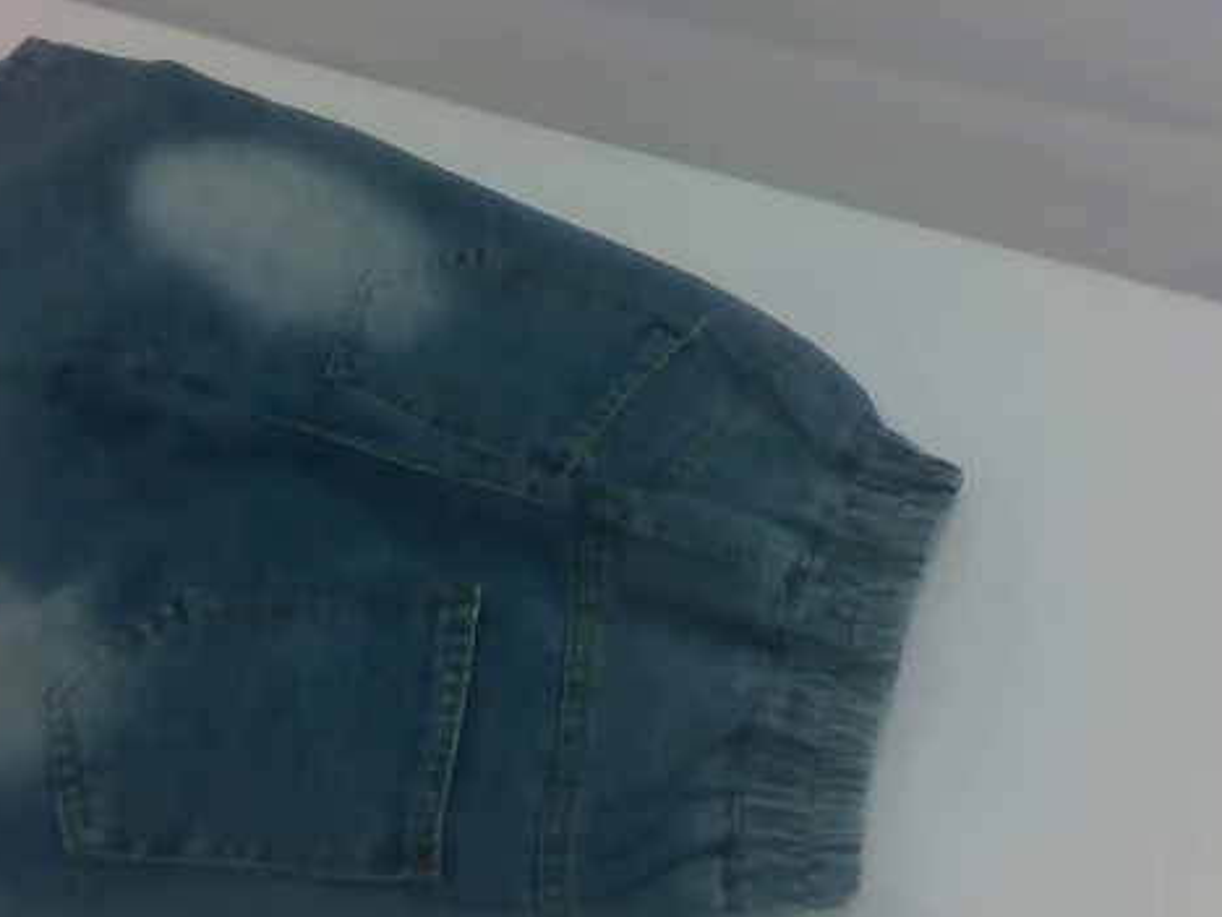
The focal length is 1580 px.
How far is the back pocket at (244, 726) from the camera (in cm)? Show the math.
Real size ≈ 12.8 cm
Edge pixels: (49, 717), (459, 736)
Size in the image = sqrt((459 - 49)^2 + (736 - 717)^2) = 410 px
Distance from the camera = focal length * real size / size in the image = 1580 * 12.8 / 410 = 49.3 cm
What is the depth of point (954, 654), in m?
0.524
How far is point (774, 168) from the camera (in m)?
0.830
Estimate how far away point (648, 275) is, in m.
0.628
